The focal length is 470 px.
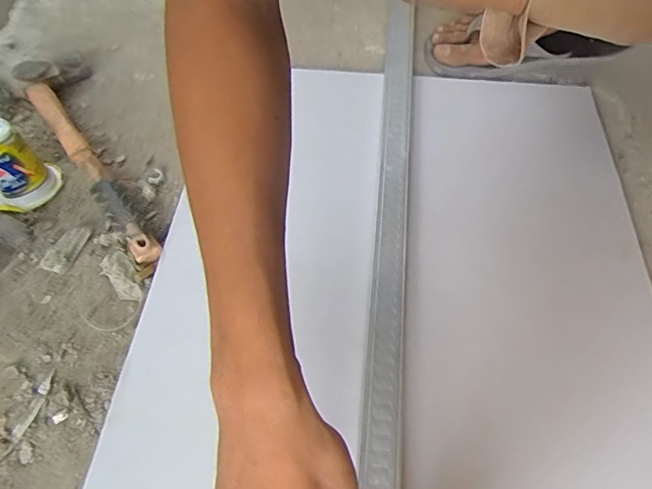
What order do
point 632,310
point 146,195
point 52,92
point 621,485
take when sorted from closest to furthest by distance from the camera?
point 621,485, point 632,310, point 146,195, point 52,92

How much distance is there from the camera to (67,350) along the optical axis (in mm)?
449

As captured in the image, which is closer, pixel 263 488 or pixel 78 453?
pixel 263 488

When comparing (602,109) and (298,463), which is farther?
(602,109)

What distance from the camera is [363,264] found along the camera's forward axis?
627 millimetres

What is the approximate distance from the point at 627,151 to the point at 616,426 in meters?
0.34

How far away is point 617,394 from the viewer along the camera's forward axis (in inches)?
16.95

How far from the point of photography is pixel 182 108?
10.76 inches

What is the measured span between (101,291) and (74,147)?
0.18 metres

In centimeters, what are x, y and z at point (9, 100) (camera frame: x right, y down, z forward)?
(-40.5, -18.4, 60.8)

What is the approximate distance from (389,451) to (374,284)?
149 mm

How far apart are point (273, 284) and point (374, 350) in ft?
0.64

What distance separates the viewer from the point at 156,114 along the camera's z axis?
2.056ft

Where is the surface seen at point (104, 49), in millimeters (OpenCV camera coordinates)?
(-317, -279, 678)

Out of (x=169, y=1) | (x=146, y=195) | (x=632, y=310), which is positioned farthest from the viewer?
(x=146, y=195)

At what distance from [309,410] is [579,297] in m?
0.37

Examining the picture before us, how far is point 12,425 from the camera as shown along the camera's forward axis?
0.42 meters

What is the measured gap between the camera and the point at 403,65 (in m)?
0.61

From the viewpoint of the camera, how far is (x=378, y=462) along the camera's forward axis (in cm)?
37.3

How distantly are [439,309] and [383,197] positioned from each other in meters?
0.13

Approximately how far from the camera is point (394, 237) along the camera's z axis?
18.89 inches

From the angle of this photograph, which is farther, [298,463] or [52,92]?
[52,92]

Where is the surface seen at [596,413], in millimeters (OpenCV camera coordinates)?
(244, 152, 424)
